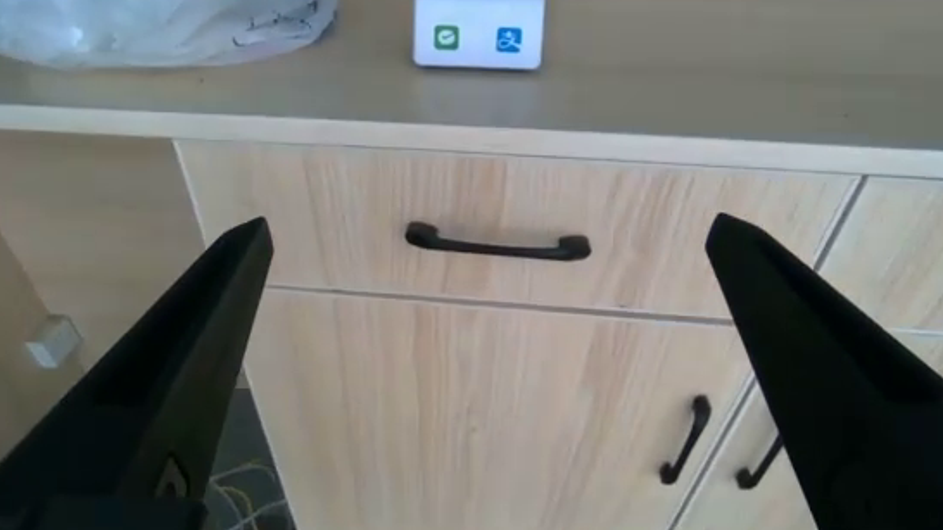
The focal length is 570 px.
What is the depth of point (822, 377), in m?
0.086
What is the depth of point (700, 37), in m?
0.503
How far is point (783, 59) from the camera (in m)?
0.465
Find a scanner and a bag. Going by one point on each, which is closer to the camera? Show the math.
Scanner: pixel (480, 28), depth ≈ 40.1 cm
Bag: pixel (161, 16), depth ≈ 34.1 cm
Depths: 34.1 < 40.1
Closer: bag
